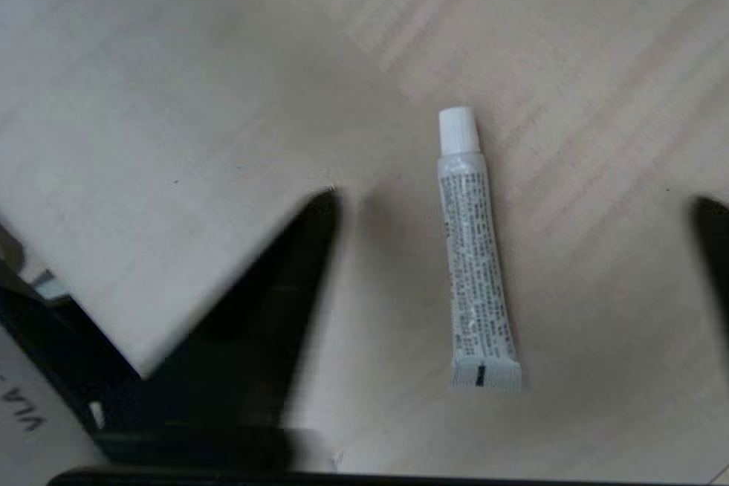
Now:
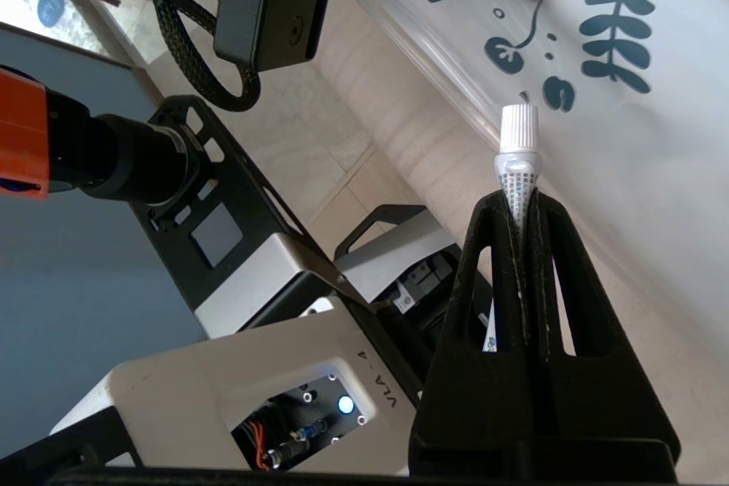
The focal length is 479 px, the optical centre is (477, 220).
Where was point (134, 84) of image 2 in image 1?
out of view
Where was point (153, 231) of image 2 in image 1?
out of view
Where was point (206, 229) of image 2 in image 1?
out of view
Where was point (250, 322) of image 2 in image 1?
out of view
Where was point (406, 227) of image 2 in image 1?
hidden
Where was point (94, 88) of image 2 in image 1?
out of view
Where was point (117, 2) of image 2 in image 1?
out of view
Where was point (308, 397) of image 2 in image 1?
out of view
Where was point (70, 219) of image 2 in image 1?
out of view
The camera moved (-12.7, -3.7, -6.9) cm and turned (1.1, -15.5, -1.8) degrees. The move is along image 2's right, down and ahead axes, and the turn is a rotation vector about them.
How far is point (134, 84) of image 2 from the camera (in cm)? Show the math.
Match in image 1: out of view, so can't triangulate
Depth ≈ 161.3 cm
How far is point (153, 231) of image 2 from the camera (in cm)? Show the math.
Match in image 1: out of view, so can't triangulate
Depth ≈ 57.9 cm
